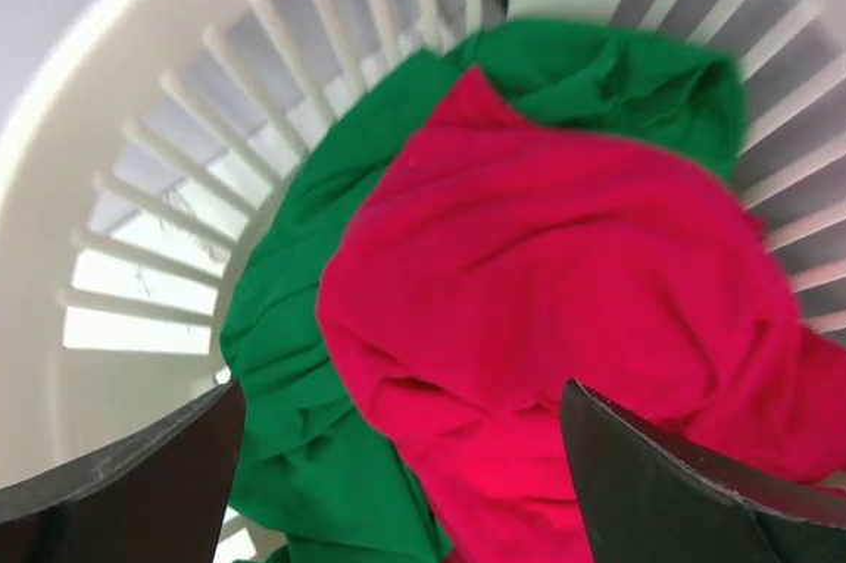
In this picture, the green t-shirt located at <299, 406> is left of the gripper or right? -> Left
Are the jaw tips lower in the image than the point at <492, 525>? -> Nope
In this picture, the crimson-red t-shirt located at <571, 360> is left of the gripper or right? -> Right
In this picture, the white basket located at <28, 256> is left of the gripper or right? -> Left
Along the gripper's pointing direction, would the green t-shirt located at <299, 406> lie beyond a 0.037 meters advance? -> Yep
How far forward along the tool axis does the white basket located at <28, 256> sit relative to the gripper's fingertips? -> 5.5 centimeters
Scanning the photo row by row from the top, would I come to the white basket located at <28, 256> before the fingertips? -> Yep
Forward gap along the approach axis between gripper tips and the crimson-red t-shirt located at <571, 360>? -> 5.0 centimeters
